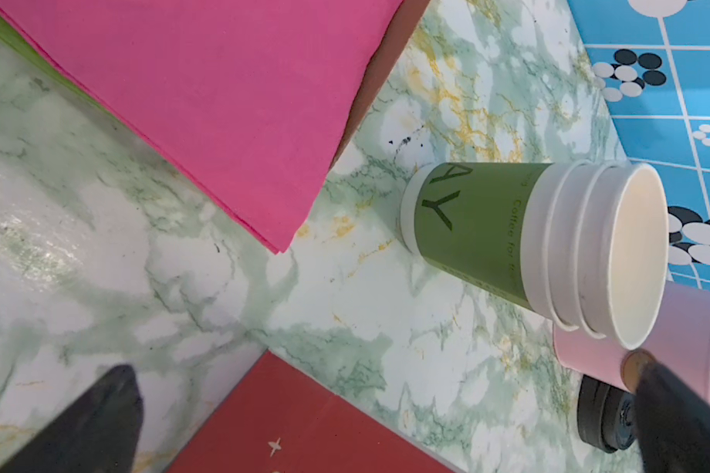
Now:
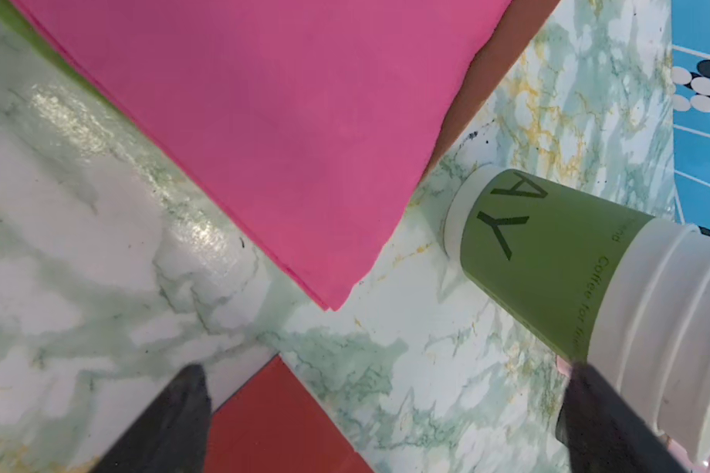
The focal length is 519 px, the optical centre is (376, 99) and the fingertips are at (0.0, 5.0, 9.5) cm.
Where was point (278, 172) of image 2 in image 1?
[213, 143]
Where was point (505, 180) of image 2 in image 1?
[440, 170]
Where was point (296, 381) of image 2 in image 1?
[288, 365]
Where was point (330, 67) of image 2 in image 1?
[242, 69]
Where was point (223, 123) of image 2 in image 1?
[166, 109]
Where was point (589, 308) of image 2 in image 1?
[514, 243]
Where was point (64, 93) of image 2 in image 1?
[60, 135]
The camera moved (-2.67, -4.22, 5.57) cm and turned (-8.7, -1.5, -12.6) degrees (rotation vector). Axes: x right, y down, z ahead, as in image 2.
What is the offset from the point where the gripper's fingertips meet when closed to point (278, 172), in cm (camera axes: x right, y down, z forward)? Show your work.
In image 1: (213, 143)
Lens distortion: small
Without the rotation = (213, 143) rotated by (8.7, 1.5, 12.6) degrees = (230, 30)
Shift in y = 30 - 172 = -142 px
Pixels from centre = 30 - 99 = -69 px
Depth = (focal length * move down - pixels from centre * move ahead) / shift = (519 * (-4.22) - (-69) * 5.57) / (-142) = (-2190.18 - (-384.33)) / (-142) = -1805.85 / (-142) = 12.7 cm
Right of the camera = (x - centre x) * depth / focal length = (278 - 376) * 12.7 / 519 = -2.4 cm
Down from the camera = (y - centre y) * depth / focal length = (172 - 99) * 12.7 / 519 = 1.8 cm
From the fingertips = (right, down, depth) - fingertips = (-2.4, 1.8, 12.7) - (0.0, 5.0, 9.5) = (-2.4, -3.2, 3.2) cm
Would closing now pinch that exact spot? no
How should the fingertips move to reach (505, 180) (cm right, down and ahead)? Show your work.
In image 1: (440, 170)
Lens distortion: small
Without the rotation = (440, 170) rotated by (8.7, 1.5, 12.6) degrees = (445, 105)
Shift in y = 105 - 180 = -75 px
Pixels from centre = 105 - 99 = 6 px
Depth = (focal length * move down - pixels from centre * move ahead) / shift = (519 * (-4.22) - 6 * 5.57) / (-75) = (-2190.18 - 33.42) / (-75) = -2223.6 / (-75) = 29.6 cm
Right of the camera: about 7.4 cm
Down from the camera: about 4.4 cm
From the fingertips = (right, down, depth) - fingertips = (7.4, 4.4, 29.6) - (0.0, 5.0, 9.5) = (7.4, -0.6, 20.1) cm
Would closing now pinch that exact spot? no
